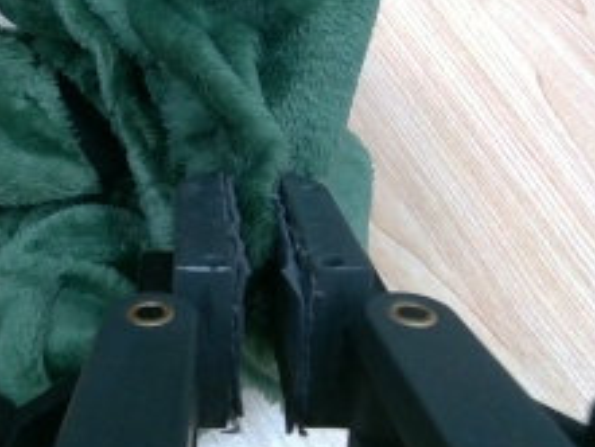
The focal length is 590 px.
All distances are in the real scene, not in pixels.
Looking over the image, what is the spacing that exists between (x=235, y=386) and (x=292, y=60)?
7.4cm

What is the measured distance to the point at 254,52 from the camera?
5.07 inches

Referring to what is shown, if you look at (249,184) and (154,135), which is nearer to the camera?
(249,184)

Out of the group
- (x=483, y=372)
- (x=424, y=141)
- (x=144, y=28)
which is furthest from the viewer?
(x=424, y=141)

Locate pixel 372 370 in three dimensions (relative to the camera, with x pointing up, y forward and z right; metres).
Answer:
(-0.017, 0.070, 0.008)

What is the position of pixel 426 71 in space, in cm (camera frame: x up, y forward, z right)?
(6.3, 24.9, 5.2)

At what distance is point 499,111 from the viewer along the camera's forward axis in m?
0.253

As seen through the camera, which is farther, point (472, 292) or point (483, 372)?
point (472, 292)

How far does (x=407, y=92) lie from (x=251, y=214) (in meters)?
0.155

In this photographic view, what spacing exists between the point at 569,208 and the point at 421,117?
6.6 cm

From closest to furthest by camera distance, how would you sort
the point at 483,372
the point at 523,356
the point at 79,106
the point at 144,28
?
the point at 483,372, the point at 144,28, the point at 79,106, the point at 523,356

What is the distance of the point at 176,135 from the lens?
125 millimetres

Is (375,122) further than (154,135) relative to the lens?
Yes

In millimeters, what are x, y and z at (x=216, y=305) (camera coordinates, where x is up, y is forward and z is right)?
(-11, 78, -11)

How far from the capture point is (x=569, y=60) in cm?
27.7

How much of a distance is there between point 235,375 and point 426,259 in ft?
0.473

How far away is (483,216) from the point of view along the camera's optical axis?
0.756 ft

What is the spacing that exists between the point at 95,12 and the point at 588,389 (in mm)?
197

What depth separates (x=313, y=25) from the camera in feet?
0.420

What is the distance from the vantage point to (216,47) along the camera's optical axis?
0.395 feet

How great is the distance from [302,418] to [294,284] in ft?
0.060

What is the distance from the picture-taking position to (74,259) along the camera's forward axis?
14.8 cm

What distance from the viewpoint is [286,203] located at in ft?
0.317
